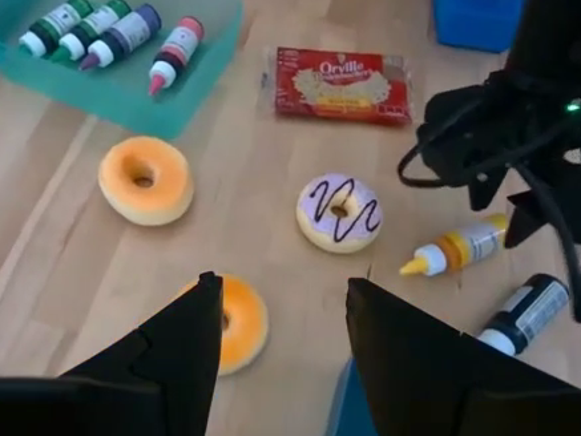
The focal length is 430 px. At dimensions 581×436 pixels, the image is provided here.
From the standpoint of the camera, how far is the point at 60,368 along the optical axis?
0.34 m

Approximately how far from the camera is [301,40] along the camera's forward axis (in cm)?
57.6

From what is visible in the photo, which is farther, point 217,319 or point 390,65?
point 390,65

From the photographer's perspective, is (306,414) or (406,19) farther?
(406,19)

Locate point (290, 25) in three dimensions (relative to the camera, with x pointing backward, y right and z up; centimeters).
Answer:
(-58.8, -0.1, 26.1)

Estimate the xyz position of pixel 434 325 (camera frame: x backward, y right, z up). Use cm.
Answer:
(-8.0, 2.6, -1.9)

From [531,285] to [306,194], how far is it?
22.1 centimetres

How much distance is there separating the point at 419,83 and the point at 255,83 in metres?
0.21

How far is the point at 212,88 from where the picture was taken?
20.08 inches

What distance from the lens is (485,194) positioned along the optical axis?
41.8 centimetres

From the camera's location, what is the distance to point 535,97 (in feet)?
1.00

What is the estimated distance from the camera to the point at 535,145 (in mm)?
310

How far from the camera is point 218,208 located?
1.423 ft

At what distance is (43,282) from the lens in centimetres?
36.8

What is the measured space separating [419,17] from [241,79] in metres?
0.29

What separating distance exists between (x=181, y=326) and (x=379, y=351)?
1.55 inches

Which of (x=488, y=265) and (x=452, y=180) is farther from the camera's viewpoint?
(x=488, y=265)

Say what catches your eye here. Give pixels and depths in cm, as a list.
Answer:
- red popcorn packet (342, 85): 52.5 cm
- orange donut (238, 325): 35.3 cm
- purple-iced donut (341, 214): 42.5 cm
- yellow donut (146, 180): 42.6 cm
